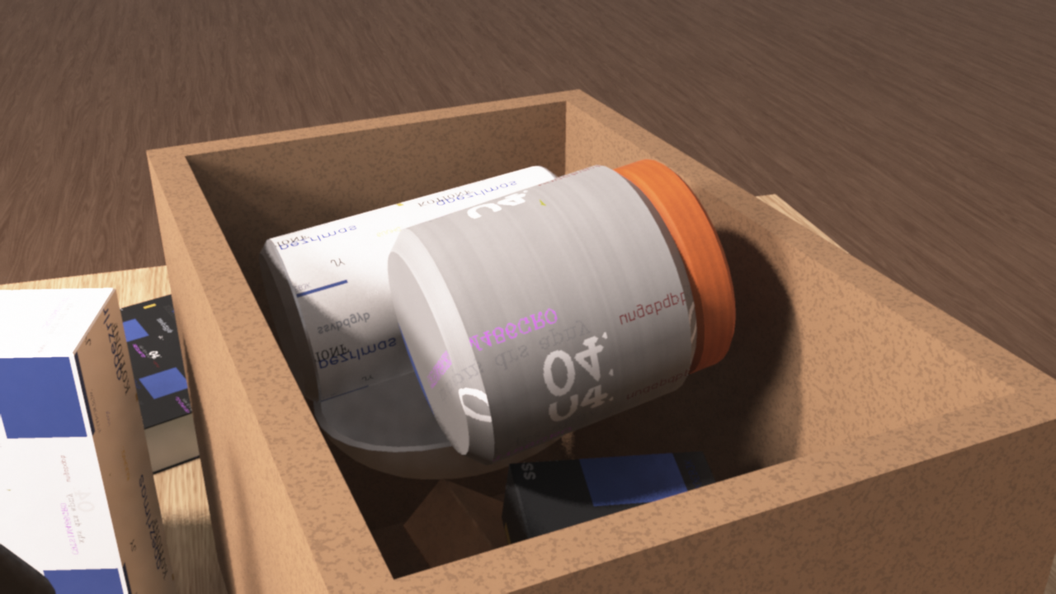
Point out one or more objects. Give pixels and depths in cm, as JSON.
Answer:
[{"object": "jar", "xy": [560, 304], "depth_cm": 33.2}]

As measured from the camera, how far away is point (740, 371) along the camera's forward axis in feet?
1.37

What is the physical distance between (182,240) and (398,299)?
0.254 ft

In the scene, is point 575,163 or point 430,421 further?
point 575,163

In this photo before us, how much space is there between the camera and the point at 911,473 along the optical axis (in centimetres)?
26.5

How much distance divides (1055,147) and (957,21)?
4.423ft

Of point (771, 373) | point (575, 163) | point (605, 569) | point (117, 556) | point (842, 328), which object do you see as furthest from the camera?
point (575, 163)

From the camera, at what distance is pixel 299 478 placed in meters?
0.26

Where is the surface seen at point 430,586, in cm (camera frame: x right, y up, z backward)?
(-2.0, -6.0, -22.7)

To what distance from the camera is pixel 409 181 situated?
496 millimetres

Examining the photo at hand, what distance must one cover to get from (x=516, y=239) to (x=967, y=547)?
154 millimetres

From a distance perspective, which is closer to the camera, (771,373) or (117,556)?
(771,373)

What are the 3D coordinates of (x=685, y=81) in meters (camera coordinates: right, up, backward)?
(0.492, 0.672, -3.427)

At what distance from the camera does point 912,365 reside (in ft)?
1.08

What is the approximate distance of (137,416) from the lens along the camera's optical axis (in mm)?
469

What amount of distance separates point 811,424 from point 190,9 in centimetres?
430.7

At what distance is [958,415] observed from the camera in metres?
0.28

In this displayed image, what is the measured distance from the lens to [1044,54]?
368.7cm
